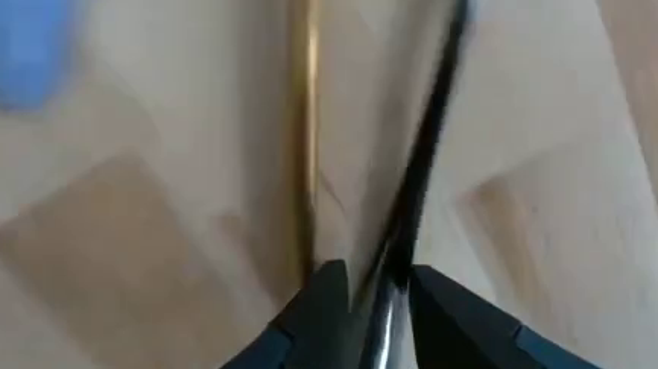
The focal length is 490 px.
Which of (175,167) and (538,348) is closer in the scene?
(538,348)

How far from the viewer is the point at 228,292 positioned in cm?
11.1

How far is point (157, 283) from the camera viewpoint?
10.9cm

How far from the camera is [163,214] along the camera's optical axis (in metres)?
0.104

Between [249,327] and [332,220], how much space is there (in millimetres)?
32

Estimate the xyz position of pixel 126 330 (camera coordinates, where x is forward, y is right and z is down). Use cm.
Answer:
(11.2, -4.6, 3.3)

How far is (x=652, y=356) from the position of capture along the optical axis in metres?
0.129

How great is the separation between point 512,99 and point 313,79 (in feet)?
0.137

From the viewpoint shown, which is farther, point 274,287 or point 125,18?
point 274,287

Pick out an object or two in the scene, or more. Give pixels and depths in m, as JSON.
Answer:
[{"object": "glossy black spoon", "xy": [418, 184], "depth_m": 0.106}]

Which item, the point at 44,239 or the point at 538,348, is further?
the point at 44,239

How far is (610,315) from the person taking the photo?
0.123 metres

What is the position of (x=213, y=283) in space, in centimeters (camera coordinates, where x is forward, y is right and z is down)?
(11.0, -2.6, 2.2)

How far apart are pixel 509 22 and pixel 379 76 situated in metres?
0.028

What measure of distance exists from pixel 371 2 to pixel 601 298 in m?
0.092

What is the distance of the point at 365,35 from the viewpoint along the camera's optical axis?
3.76 inches

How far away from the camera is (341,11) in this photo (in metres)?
0.094

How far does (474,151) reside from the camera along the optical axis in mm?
105
